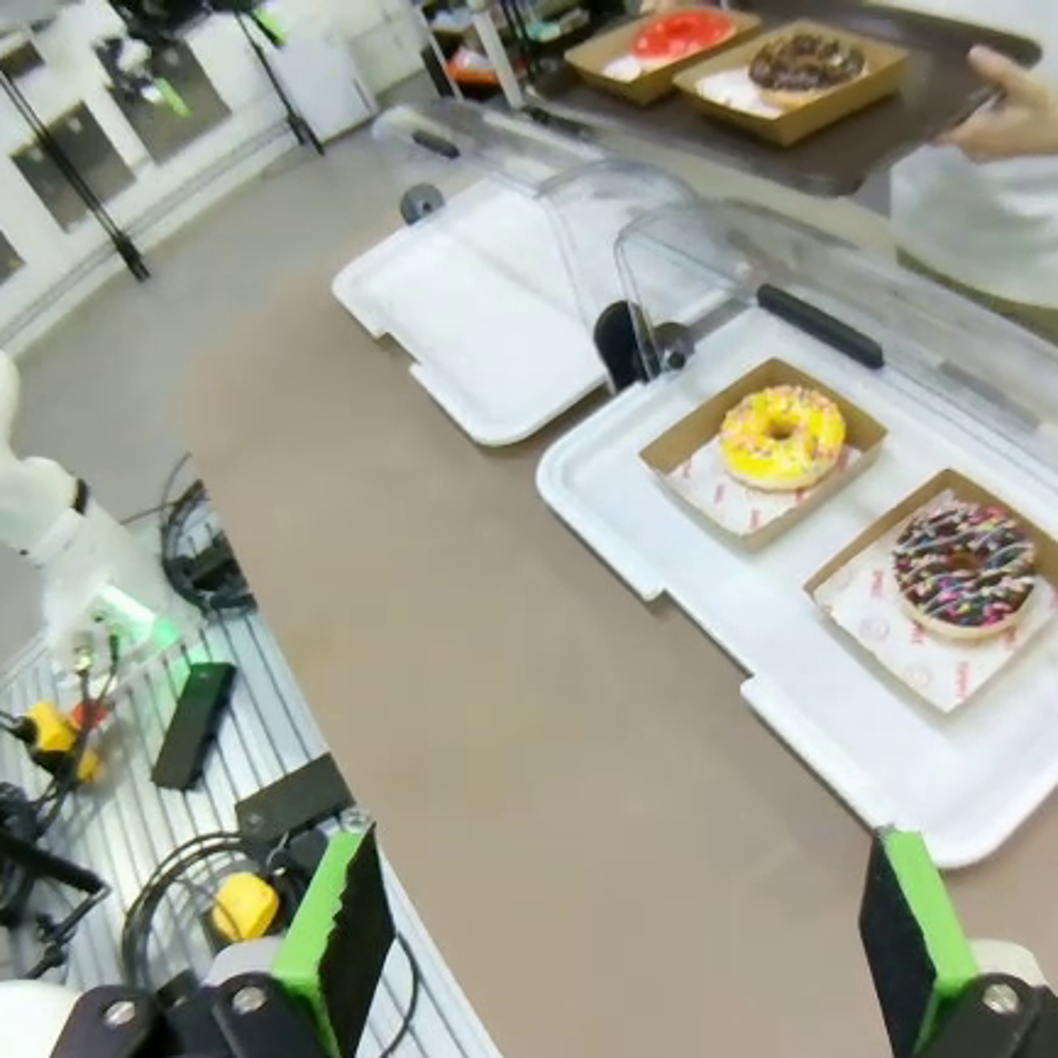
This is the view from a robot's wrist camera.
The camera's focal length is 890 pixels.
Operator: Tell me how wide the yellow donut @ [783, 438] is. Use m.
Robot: Approx. 0.091 m
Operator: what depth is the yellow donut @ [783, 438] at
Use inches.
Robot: Approx. 25.4 in
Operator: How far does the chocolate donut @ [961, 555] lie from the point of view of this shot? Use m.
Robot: Approx. 0.523 m
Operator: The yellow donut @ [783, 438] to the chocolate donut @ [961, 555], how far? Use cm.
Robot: Approx. 17.8 cm
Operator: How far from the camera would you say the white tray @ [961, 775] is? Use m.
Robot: Approx. 0.478 m
